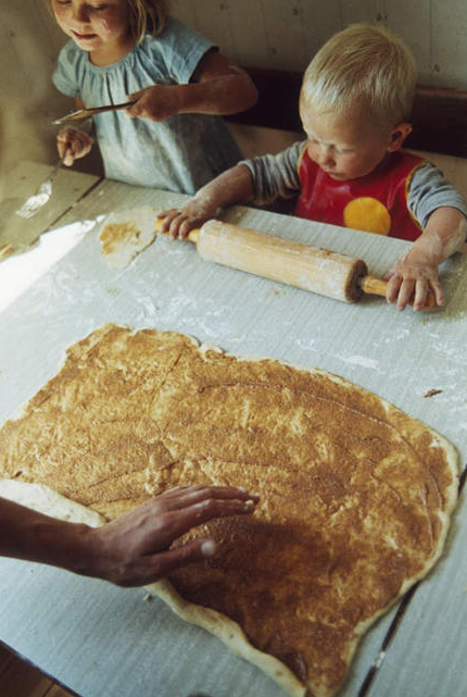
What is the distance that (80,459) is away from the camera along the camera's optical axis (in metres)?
0.83

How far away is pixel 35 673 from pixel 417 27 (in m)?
1.57

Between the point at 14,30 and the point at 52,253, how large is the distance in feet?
1.75

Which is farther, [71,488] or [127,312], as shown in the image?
[127,312]

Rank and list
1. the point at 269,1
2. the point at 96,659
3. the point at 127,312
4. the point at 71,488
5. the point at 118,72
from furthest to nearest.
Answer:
the point at 269,1 → the point at 118,72 → the point at 127,312 → the point at 71,488 → the point at 96,659

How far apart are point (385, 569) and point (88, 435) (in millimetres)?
442

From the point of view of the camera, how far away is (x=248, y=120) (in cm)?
164

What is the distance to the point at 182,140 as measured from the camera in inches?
50.3

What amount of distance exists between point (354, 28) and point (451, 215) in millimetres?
359

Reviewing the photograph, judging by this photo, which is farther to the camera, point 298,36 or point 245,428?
point 298,36

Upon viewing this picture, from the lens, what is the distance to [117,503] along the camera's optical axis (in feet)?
2.53

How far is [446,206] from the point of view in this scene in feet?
3.21

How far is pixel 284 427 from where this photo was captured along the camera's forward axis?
2.63 ft

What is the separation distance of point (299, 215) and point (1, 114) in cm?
61

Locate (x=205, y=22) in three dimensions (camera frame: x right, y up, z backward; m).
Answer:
(-0.07, 0.86, -1.57)

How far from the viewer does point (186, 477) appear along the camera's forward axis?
0.78 metres

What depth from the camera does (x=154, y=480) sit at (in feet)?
2.57

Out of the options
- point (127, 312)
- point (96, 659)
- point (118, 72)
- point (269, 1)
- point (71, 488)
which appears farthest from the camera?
point (269, 1)

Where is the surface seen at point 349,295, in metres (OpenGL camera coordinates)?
(0.18, 0.08, -0.92)

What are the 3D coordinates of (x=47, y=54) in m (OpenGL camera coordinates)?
(-0.43, 0.68, -1.38)

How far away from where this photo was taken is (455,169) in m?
1.50

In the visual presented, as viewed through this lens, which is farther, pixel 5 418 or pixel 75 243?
pixel 75 243

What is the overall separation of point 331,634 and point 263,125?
1346mm
